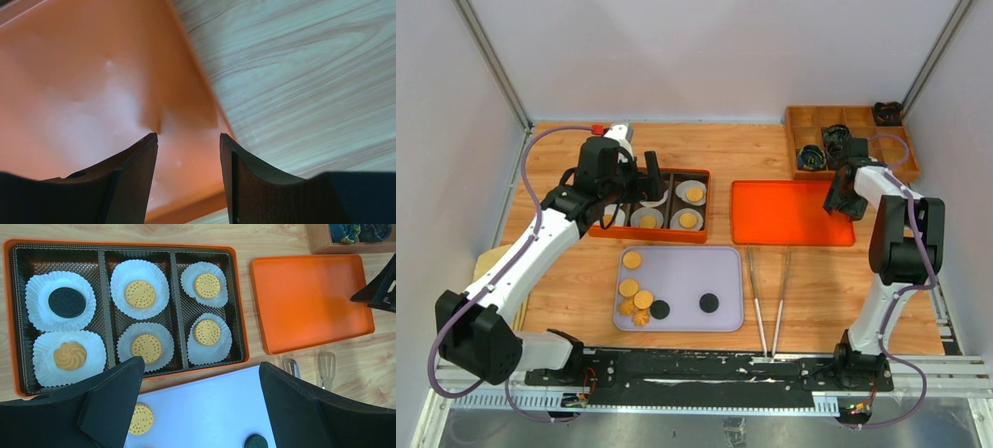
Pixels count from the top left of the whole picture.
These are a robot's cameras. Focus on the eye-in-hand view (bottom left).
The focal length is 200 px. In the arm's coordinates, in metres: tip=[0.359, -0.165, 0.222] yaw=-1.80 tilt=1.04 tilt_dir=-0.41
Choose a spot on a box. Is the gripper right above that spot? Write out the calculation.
Box: at (9, 317)
Spot straight below the gripper: (167, 364)
Offset right in the picture ≈ -0.198 m
Offset up in the picture ≈ 0.051 m
Picture right, in the arm's axes = (cos(yaw), sin(yaw)) = (cos(-1.80), sin(-1.80)) = (-0.227, -0.974)
Picture up, in the arm's axes = (-sin(yaw), cos(yaw)) = (0.974, -0.227)
Move = offset right × picture right + offset up × picture up = -0.198 × (-0.227, -0.974) + 0.051 × (0.974, -0.227) = (0.095, 0.181) m
Target = tip + move = (0.359, -0.165) + (0.095, 0.181) = (0.454, 0.016) m
Length of the move = √(0.095² + 0.181²) = 0.204 m
Lined up (within 0.02 m)? 0.204 ≥ 0.02, so no
